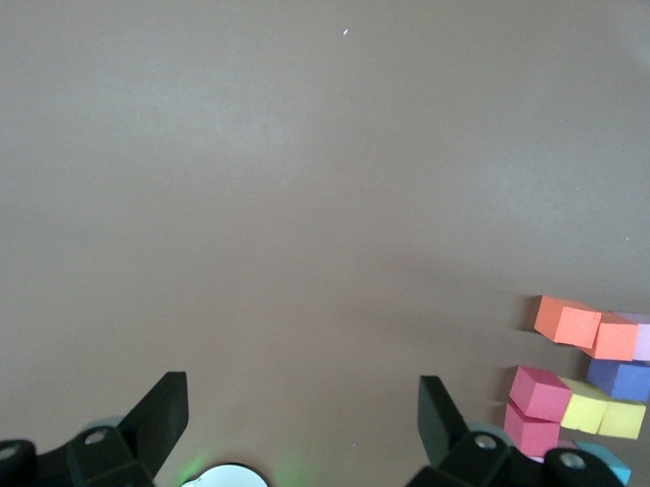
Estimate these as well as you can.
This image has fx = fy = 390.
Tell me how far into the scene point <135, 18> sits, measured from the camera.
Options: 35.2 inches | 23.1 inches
23.1 inches

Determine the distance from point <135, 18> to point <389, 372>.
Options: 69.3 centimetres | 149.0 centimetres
69.3 centimetres

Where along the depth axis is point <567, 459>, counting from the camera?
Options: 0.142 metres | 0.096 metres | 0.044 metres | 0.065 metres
0.096 metres

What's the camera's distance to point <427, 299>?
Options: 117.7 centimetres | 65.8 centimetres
65.8 centimetres

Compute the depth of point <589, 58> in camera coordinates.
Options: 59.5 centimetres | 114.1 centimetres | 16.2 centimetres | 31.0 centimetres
59.5 centimetres

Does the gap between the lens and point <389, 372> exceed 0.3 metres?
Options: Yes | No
Yes

